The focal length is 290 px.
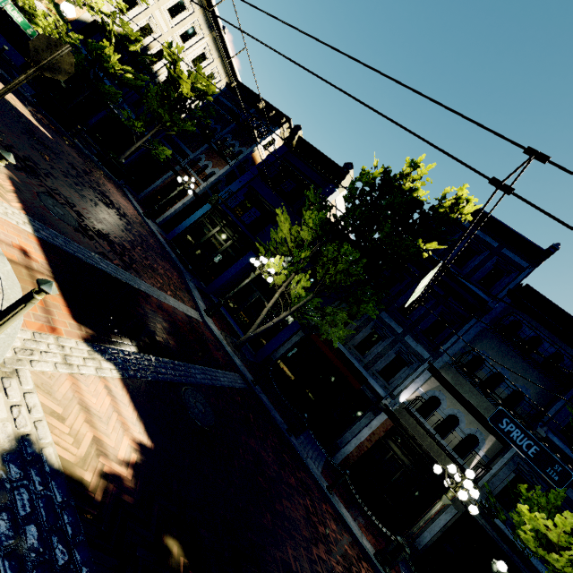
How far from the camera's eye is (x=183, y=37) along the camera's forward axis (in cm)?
2205

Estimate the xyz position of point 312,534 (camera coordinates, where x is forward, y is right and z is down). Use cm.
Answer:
(604, 56, 524)

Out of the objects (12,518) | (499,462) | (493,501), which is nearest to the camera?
(12,518)

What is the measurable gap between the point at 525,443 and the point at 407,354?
735cm

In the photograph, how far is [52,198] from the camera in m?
7.06

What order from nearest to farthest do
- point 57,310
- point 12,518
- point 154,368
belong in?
point 12,518
point 57,310
point 154,368

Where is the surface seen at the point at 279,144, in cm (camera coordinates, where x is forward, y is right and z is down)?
(2180, -51, -1080)

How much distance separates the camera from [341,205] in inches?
781

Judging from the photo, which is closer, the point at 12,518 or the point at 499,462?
the point at 12,518

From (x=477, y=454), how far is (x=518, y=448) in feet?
18.7

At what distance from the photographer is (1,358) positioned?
2.83m

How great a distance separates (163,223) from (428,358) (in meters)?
18.4

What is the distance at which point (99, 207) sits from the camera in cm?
1033

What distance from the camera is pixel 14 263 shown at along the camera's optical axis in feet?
13.4

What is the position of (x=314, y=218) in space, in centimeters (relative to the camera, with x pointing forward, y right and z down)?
(1069, 105, -255)

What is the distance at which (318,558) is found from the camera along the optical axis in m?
5.52

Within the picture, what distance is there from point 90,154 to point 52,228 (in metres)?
13.7

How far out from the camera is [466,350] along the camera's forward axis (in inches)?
528

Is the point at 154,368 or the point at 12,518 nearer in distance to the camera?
the point at 12,518

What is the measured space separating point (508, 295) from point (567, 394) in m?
4.53

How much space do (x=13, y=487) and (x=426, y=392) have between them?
1426 centimetres

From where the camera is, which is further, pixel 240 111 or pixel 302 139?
pixel 240 111

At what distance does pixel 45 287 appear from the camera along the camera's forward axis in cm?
274
